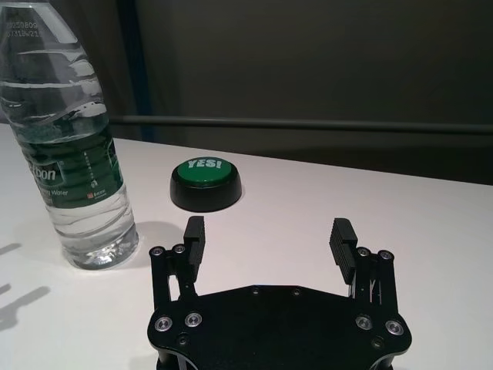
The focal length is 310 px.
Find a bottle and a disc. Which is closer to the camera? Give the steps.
Bottle: pixel (73, 153), depth ≈ 22.0 cm
Disc: pixel (206, 181), depth ≈ 35.5 cm
Depths: 22.0 < 35.5
Closer to the camera: bottle
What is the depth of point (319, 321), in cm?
10.0
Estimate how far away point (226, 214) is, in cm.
35.9
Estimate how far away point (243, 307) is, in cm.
10.6
